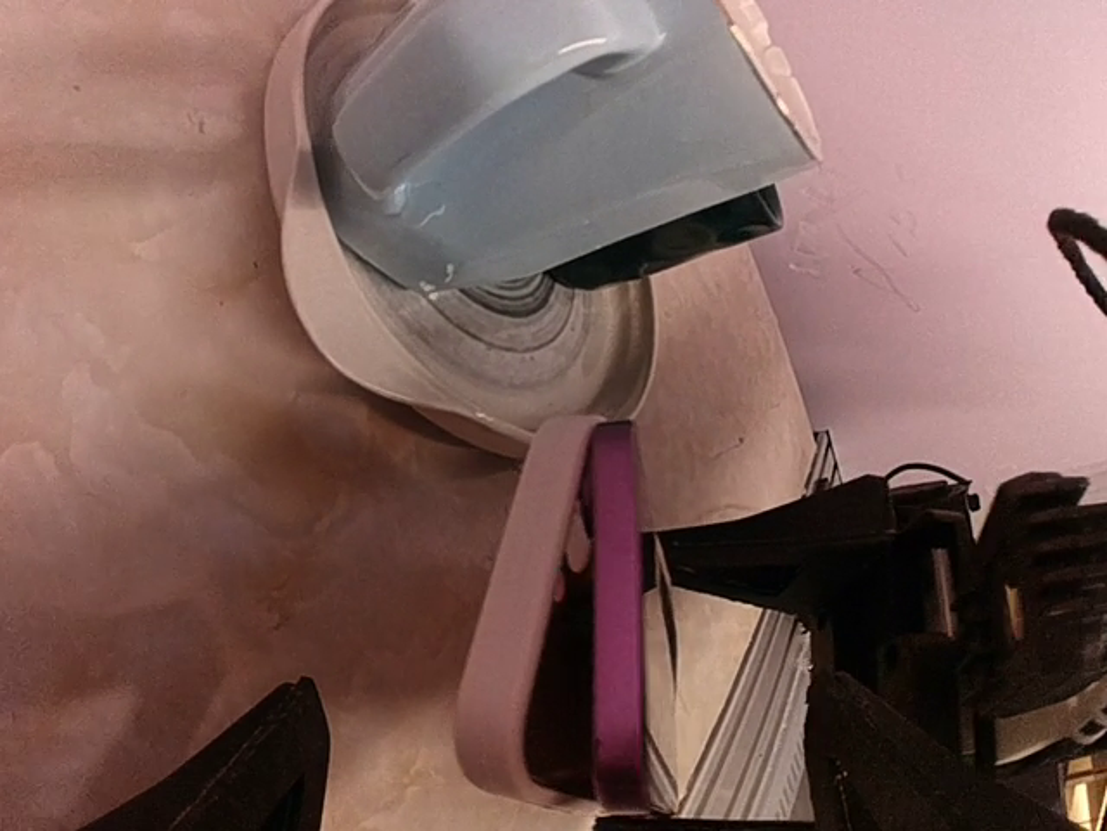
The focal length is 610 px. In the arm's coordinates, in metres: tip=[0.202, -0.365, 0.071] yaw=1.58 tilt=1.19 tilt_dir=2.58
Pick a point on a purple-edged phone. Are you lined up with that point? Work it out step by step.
Purple-edged phone: at (632, 601)
Where the gripper would land if it went straight down: (562, 718)
Offset right in the picture ≈ -0.003 m
Offset up in the picture ≈ 0.019 m
Picture right, in the arm's axes = (cos(yaw), sin(yaw)) = (cos(1.58), sin(1.58)) = (-0.009, 1.000)
Picture up, in the arm's axes = (-sin(yaw), cos(yaw)) = (-1.000, -0.009)
Move = offset right × picture right + offset up × picture up = -0.003 × (-0.009, 1.000) + 0.019 × (-1.000, -0.009) = (-0.019, -0.003) m
New position = tip + move = (0.202, -0.365) + (-0.019, -0.003) = (0.183, -0.368) m
Length of the move = √((-0.019)² + (-0.003)²) = 0.019 m
Lined up (within 0.02 m)? 0.019 < 0.02, so yes
